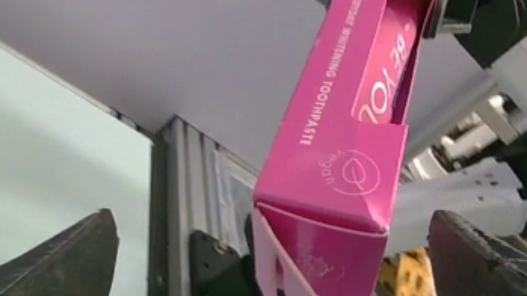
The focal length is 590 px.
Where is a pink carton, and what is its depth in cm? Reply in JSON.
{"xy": [326, 186], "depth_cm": 13.5}
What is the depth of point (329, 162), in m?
0.141
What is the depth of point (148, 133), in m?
0.784
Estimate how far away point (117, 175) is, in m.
0.637
